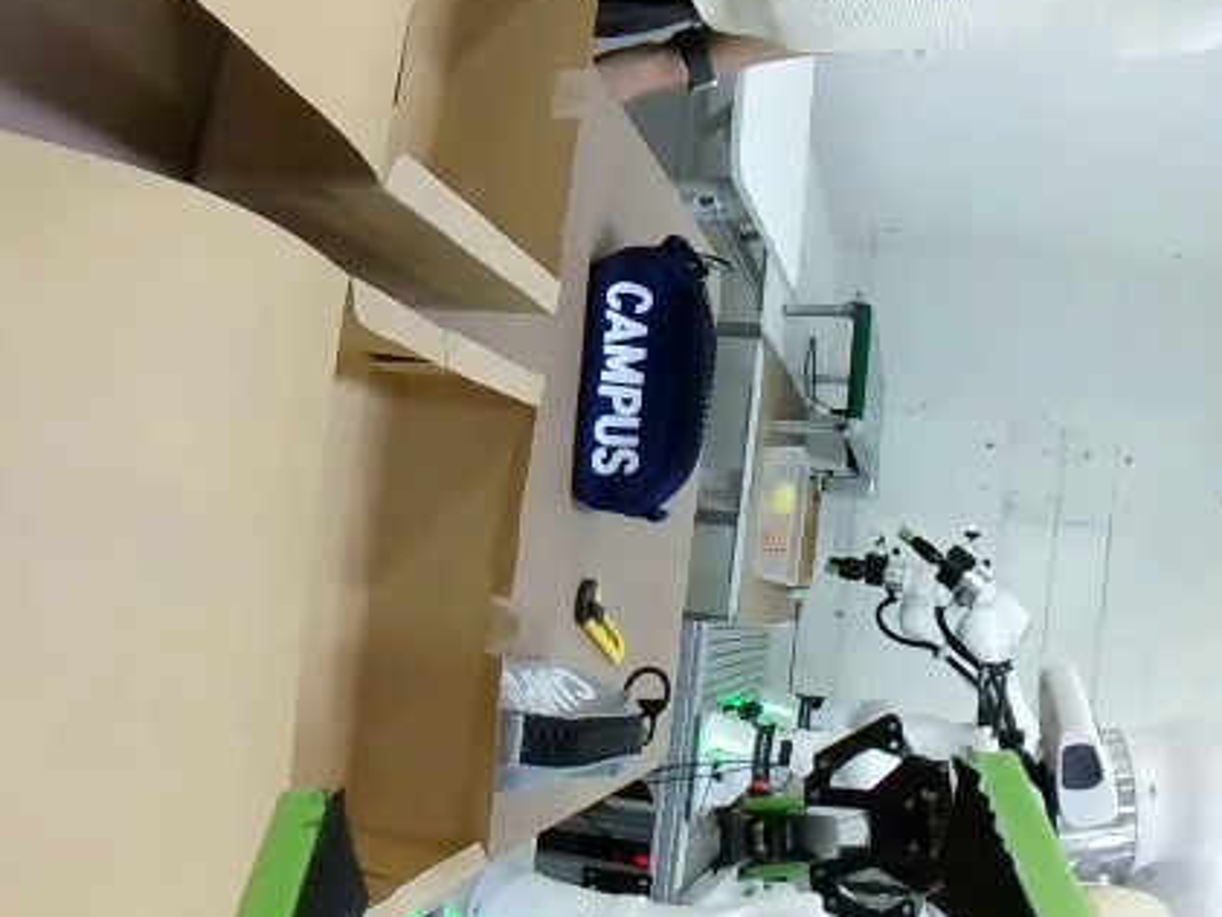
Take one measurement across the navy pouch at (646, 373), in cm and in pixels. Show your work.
Real size ≈ 21.5 cm
Edge pixels: (633, 516), (659, 244)
Size in pixels = √((659 − 633)² + (516 − 244)²) = 273 px
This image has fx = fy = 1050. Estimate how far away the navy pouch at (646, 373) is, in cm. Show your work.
Depth = focal length × real size ÷ size in pixels = 1050 × 21.5 ÷ 273 = 82.7 cm
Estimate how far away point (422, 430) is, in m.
0.529
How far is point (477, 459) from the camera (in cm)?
51.8
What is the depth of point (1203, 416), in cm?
309.3
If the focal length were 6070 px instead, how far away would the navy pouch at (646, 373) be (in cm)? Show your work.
Depth = focal length × real size ÷ size in pixels = 6070 × 21.5 ÷ 273 = 478.0 cm
